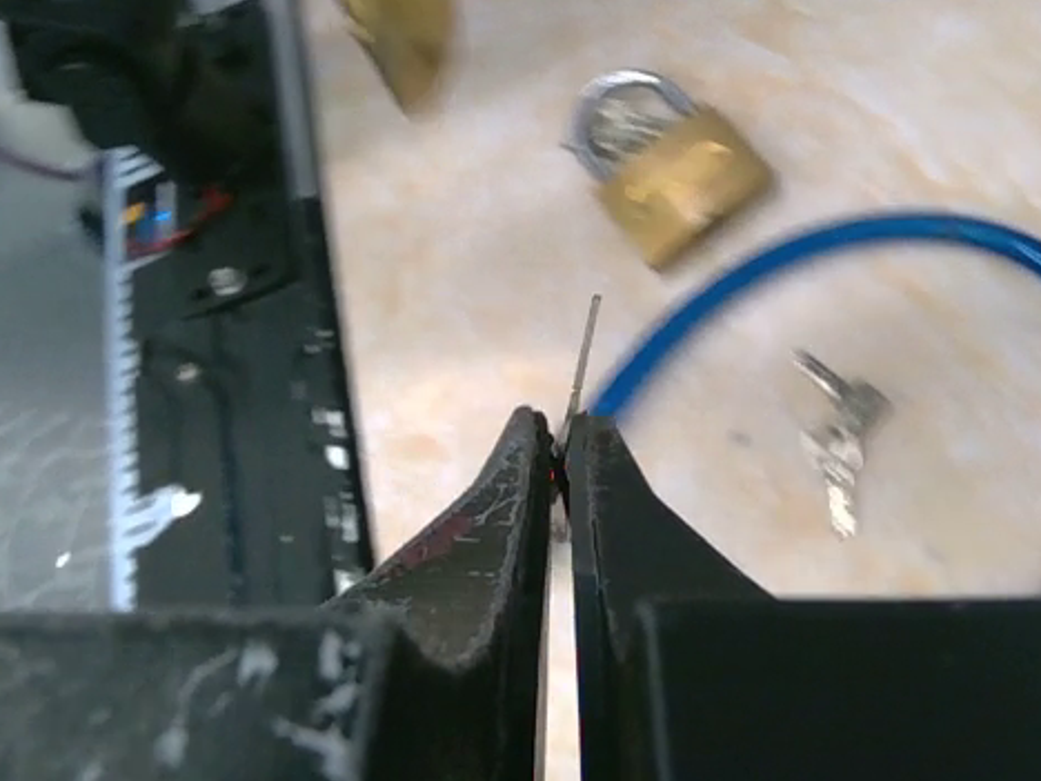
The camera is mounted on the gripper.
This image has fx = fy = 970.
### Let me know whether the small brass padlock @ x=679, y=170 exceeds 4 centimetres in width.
Yes.

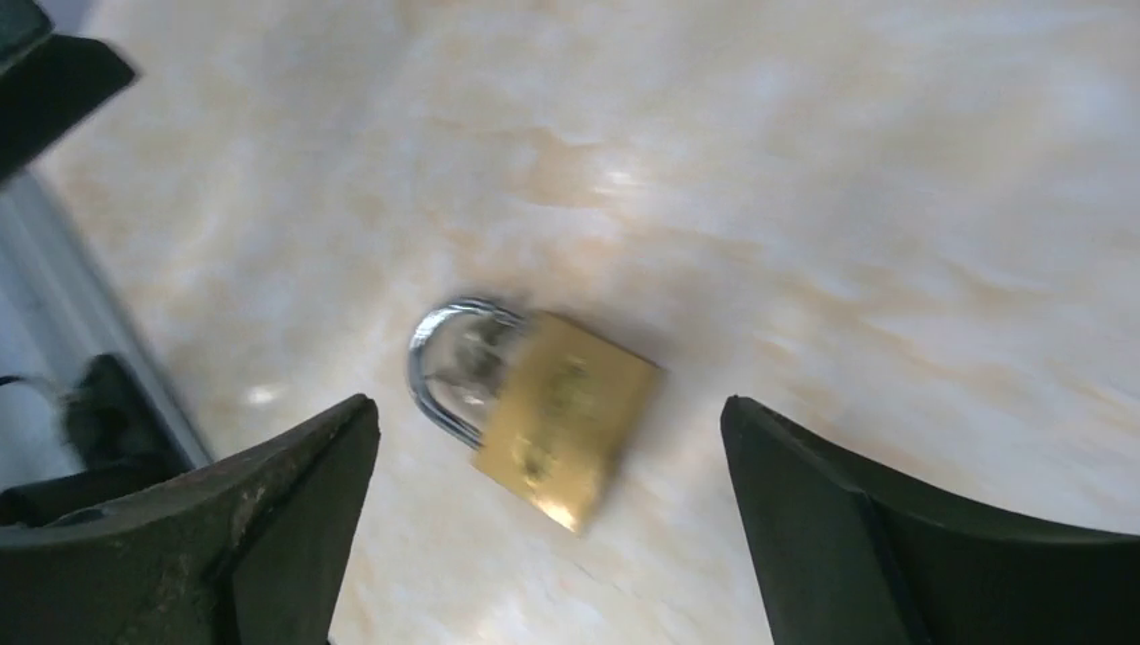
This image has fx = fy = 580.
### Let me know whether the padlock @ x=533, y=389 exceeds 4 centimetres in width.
Yes.

